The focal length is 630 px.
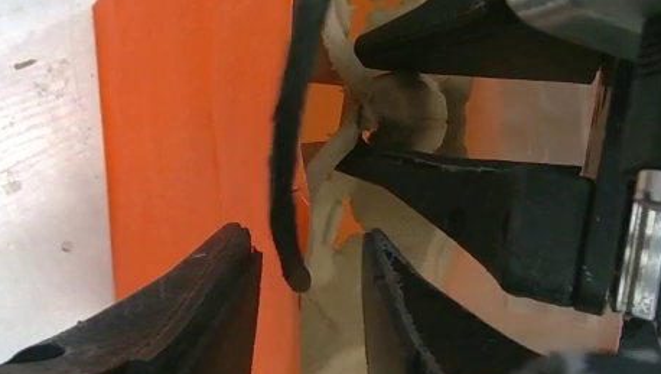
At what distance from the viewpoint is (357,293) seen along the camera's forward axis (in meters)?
0.228

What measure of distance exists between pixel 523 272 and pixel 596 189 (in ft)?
0.060

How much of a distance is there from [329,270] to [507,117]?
0.269ft

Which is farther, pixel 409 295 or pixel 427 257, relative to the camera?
pixel 427 257

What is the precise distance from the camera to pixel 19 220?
0.359 meters

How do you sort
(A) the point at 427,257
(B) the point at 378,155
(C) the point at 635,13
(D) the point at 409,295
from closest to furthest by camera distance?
(C) the point at 635,13 < (D) the point at 409,295 < (B) the point at 378,155 < (A) the point at 427,257

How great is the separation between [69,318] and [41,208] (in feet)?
0.221

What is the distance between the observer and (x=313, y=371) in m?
0.215

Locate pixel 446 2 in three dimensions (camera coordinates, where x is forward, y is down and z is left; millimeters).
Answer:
(162, -48, -30)

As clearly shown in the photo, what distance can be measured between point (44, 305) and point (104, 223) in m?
0.058

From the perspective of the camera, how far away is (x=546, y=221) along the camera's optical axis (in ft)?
0.346

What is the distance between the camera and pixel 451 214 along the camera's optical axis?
0.481 ft

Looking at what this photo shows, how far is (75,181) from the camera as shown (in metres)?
0.374

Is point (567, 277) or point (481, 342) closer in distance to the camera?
point (481, 342)

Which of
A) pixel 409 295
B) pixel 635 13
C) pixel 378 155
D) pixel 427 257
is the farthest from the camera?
pixel 427 257

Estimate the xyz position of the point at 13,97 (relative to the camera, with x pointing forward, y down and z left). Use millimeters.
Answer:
(359, -52, 184)

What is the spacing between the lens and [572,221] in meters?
0.105

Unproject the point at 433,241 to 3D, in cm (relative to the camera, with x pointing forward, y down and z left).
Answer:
(21.6, 1.9, -3.6)

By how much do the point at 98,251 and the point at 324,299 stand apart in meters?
0.206

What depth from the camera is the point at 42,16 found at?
1.203 ft

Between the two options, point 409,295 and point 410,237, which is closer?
point 409,295

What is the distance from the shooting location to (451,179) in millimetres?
147
